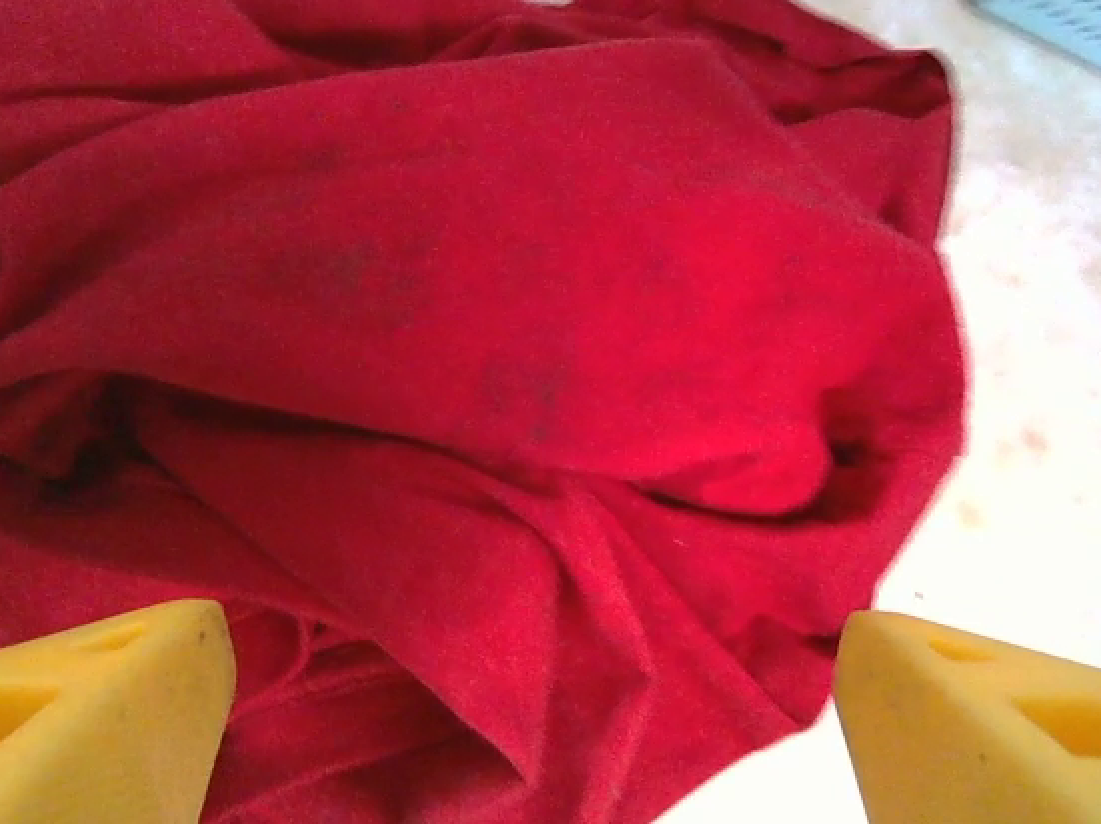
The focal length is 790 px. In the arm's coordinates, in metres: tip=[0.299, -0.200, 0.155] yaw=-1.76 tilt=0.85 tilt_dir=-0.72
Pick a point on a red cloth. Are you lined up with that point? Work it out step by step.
Red cloth: pixel (437, 321)
Where the gripper would land if it went straight down: (369, 612)
Offset right in the image ≈ 0.008 m
Offset up in the image ≈ 0.055 m
Image right, in the arm's axes = (cos(yaw), sin(yaw)) = (cos(-1.76), sin(-1.76)) = (-0.188, -0.982)
Image up, in the arm's axes = (-sin(yaw), cos(yaw)) = (0.982, -0.188)
Move = offset right · image right + offset up · image up = 0.008 · (-0.188, -0.982) + 0.055 · (0.982, -0.188) = (0.053, -0.018) m
Goal = tip + move = (0.299, -0.200) + (0.053, -0.018) = (0.352, -0.218) m
Length of the move = √(0.053² + (-0.018)²) = 0.056 m
Lined up (within 0.02 m)? 0.056 ≥ 0.02, so no
